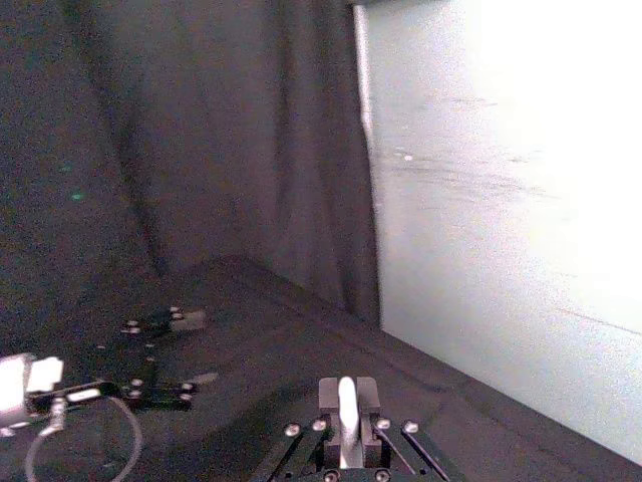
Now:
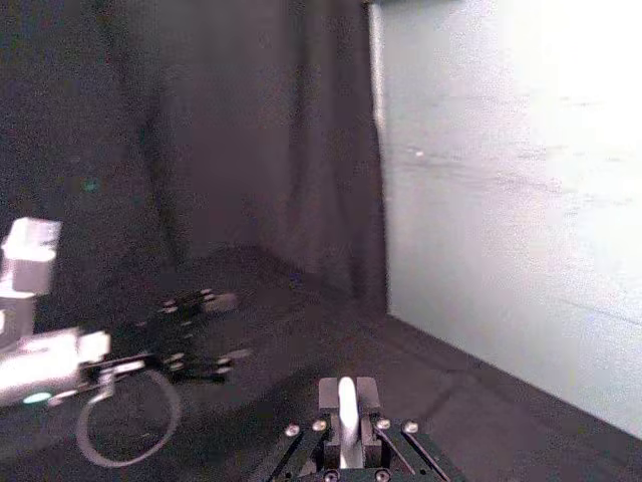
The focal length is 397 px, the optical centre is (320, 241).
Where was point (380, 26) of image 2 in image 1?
[365, 28]
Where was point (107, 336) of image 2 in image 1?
[61, 363]
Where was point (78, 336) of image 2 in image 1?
[29, 363]
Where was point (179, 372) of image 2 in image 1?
[137, 400]
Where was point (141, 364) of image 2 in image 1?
[97, 391]
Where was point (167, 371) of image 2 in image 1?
[125, 398]
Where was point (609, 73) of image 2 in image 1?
[602, 71]
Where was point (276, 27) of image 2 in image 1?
[258, 29]
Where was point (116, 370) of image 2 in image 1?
[69, 398]
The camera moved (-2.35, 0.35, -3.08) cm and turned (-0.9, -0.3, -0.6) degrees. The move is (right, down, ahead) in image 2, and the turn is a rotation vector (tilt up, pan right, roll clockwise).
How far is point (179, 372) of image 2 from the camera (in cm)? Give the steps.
In image 1: (137, 400)
Lens distortion: small
Corrected for the turn = (137, 400) rotated by (0.9, 0.3, 0.6) degrees = (139, 391)
Shift in x = 139 - 179 = -40 px
Pixels from centre = 139 - 320 = -181 px
Depth = (focal length × move right - pixels from centre × move ahead) / shift = (397 × (-2.35) - (-181) × (-3.08)) / (-40) = (-932.95 - 557.48) / (-40) = -1490.43 / (-40) = 37.3 cm
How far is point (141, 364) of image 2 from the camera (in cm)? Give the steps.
In image 1: (97, 391)
Lens distortion: small
Corrected for the turn = (97, 391) rotated by (0.9, 0.3, 0.6) degrees = (99, 381)
Shift in x = 99 - 141 = -42 px
Pixels from centre = 99 - 320 = -221 px
Depth = (focal length × move right - pixels from centre × move ahead) / shift = (397 × (-2.35) - (-221) × (-3.08)) / (-42) = (-932.95 - 680.68) / (-42) = -1613.63 / (-42) = 38.4 cm
